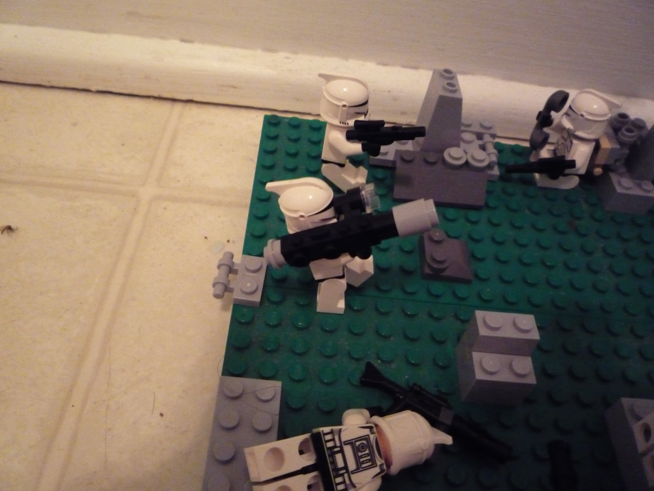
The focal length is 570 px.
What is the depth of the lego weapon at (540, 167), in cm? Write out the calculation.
Edges: (506, 173), (575, 164)
True span ≈ 2.5 cm
Span in the image = √((575 − 506)² + (173 − 164)²) = 70 px
Depth = focal length × true span ÷ span in the image = 570 × 2.5 ÷ 70 = 20.4 cm
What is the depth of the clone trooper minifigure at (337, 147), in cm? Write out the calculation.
Edges: (343, 76), (346, 191)
True span ≈ 3.7 cm
Span in the image = √((346 − 343)² + (191 − 76)²) = 115 px
Depth = focal length × true span ÷ span in the image = 570 × 3.7 ÷ 115 = 18.3 cm
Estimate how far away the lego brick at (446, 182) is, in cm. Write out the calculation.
Edges: (394, 174), (487, 183)
True span ≈ 3.3 cm
Span in the image = √((487 − 394)² + (183 − 174)²) = 93 px
Depth = focal length × true span ÷ span in the image = 570 × 3.3 ÷ 93 = 20.2 cm
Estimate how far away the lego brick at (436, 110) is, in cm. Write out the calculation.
Edges: (442, 68), (437, 153)
True span ≈ 2.9 cm
Span in the image = √((442 − 437)² + (153 − 68)²) = 85 px
Depth = focal length × true span ÷ span in the image = 570 × 2.9 ÷ 85 = 19.4 cm
